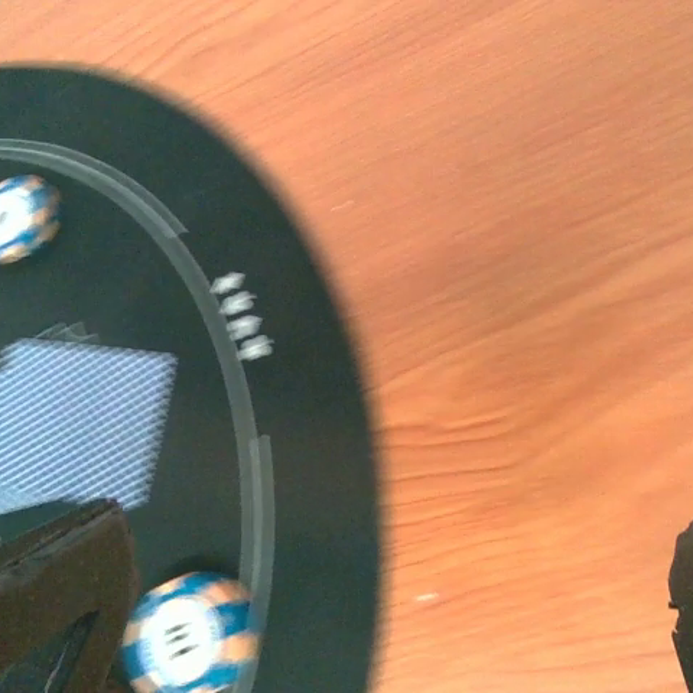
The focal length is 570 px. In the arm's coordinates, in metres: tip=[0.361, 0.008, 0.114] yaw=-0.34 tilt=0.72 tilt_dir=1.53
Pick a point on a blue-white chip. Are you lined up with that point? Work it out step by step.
Blue-white chip: pixel (10, 223)
Going straight down, the gripper lands at: (484, 514)
Gap right in the picture ≈ -0.214 m
Gap up in the picture ≈ 0.125 m
Picture right, in the arm's axes = (cos(yaw), sin(yaw)) = (cos(-0.34), sin(-0.34)) = (0.943, -0.333)
Picture up, in the arm's axes = (-sin(yaw), cos(yaw)) = (0.333, 0.943)
Move = gap right * picture right + gap up * picture up = -0.214 * (0.943, -0.333) + 0.125 * (0.333, 0.943) = (-0.160, 0.189) m
Target = tip + move = (0.361, 0.008) + (-0.160, 0.189) = (0.201, 0.197) m
Length of the move = sqrt((-0.160)^2 + 0.189^2) = 0.248 m
Lined up (within 0.02 m)? 0.248 >= 0.02, so no
